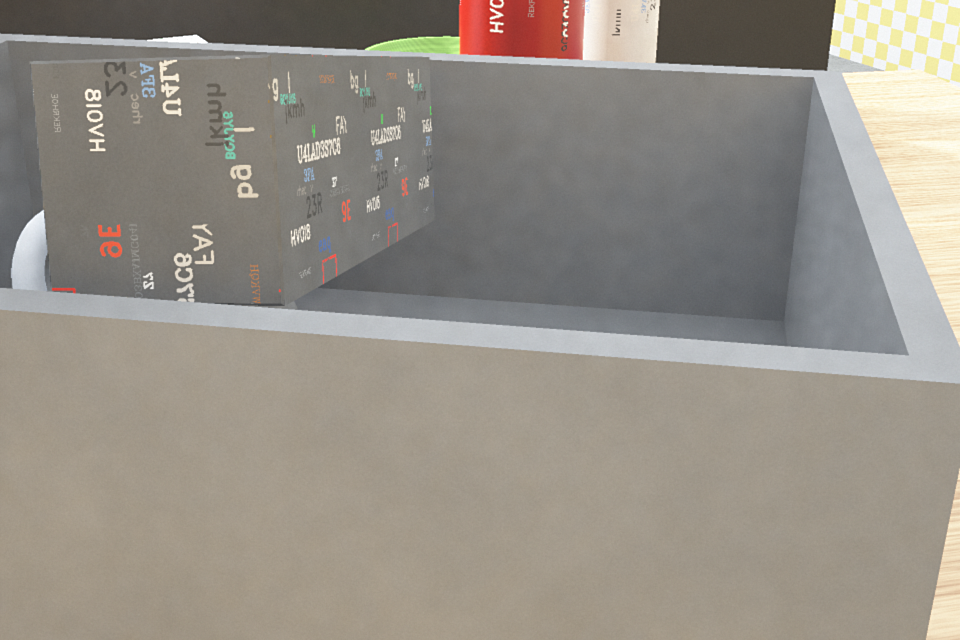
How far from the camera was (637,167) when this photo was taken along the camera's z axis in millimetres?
575

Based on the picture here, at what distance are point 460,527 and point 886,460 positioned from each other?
0.351ft

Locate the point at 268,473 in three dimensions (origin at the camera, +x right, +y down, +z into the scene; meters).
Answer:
(-0.055, 0.040, 0.327)

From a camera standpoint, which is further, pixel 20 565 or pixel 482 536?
pixel 20 565

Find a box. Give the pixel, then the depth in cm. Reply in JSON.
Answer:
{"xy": [228, 171], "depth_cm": 34.0}

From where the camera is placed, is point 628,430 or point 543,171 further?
point 543,171

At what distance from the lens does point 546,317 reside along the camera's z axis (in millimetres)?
597

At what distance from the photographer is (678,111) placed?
561 mm

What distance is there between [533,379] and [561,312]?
0.300m

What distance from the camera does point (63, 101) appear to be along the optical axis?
1.131ft

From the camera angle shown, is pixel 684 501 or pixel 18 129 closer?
pixel 684 501

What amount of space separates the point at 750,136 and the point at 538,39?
0.695 ft

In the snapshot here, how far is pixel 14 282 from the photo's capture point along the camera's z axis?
15.61 inches

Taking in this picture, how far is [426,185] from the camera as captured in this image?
0.517m

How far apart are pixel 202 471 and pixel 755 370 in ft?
0.475

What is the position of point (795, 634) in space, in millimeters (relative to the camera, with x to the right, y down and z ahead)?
(81, 81, 323)

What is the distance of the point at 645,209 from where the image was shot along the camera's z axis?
22.94 inches

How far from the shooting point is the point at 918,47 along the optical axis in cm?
412.3
